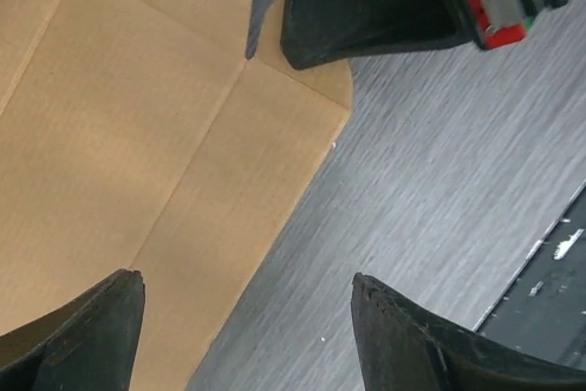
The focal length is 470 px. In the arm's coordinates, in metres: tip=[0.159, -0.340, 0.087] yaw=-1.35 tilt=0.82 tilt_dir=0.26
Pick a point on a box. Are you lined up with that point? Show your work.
Box: at (82, 128)
Spot straight below the gripper: (254, 255)
Error right in the picture ~ -0.081 m
Error up in the picture ~ 0.060 m
Picture right, in the arm's axes = (cos(yaw), sin(yaw)) = (cos(-1.35), sin(-1.35)) = (0.219, -0.976)
Picture up, in the arm's axes = (-sin(yaw), cos(yaw)) = (0.976, 0.219)
Move = error right * picture right + error up * picture up = -0.081 * (0.219, -0.976) + 0.060 * (0.976, 0.219) = (0.041, 0.092) m
New position = tip + move = (0.159, -0.340) + (0.041, 0.092) = (0.200, -0.248) m
Distance to move = sqrt(0.041**2 + 0.092**2) = 0.101 m
Lined up (within 0.02 m)? 0.101 >= 0.02, so no
